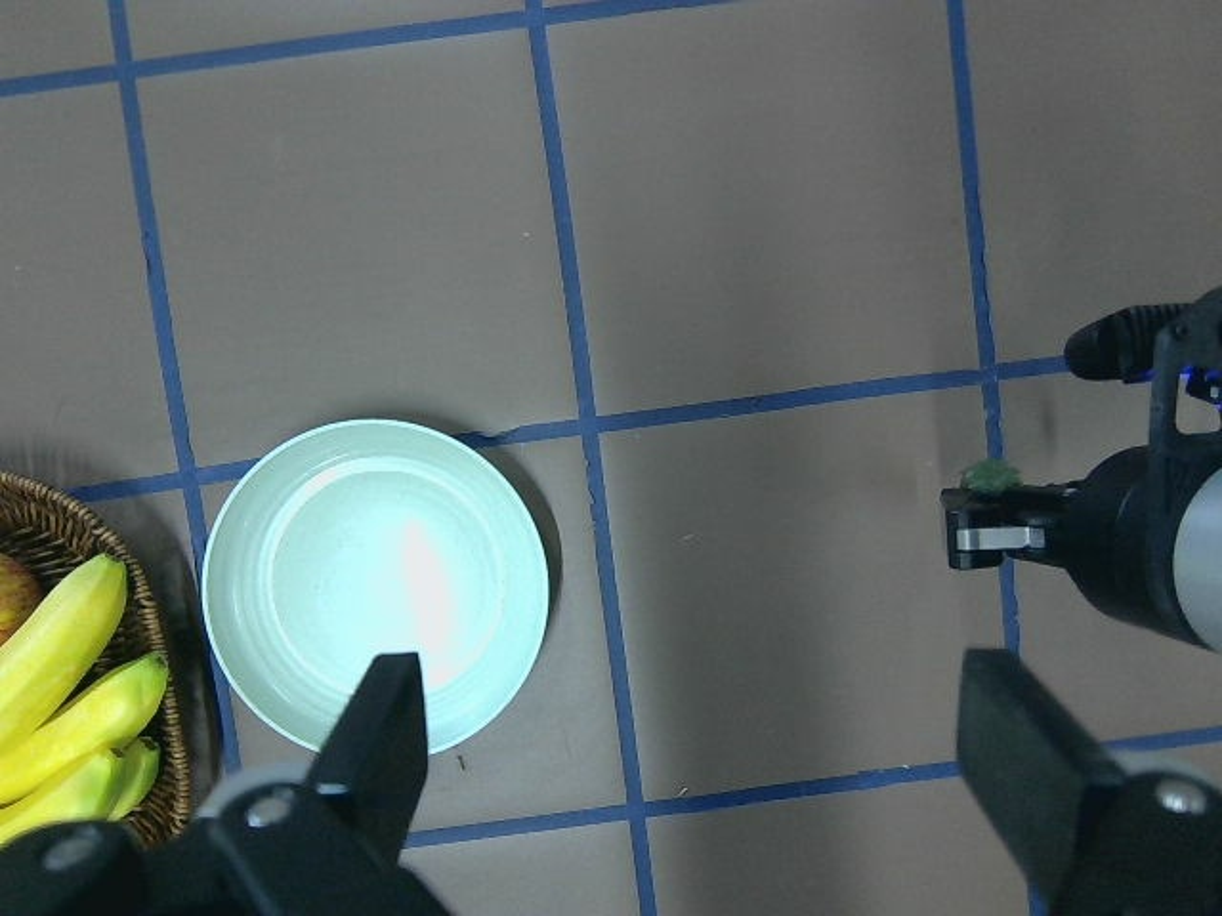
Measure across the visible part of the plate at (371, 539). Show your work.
Physical size ≈ 19.3 cm
Edge pixels: (203, 580), (547, 590)
Size in the image = √((547 − 203)² + (590 − 580)²) = 344 px
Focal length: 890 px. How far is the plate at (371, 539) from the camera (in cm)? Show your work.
Depth = focal length × physical size ÷ size in the image = 890 × 19.3 ÷ 344 = 49.9 cm
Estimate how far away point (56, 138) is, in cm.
50.7
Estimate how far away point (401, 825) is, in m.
0.129
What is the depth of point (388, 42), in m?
0.506
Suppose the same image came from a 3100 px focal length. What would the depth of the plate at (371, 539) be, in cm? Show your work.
Depth = focal length × physical size ÷ size in the image = 3100 × 19.3 ÷ 344 = 173.9 cm
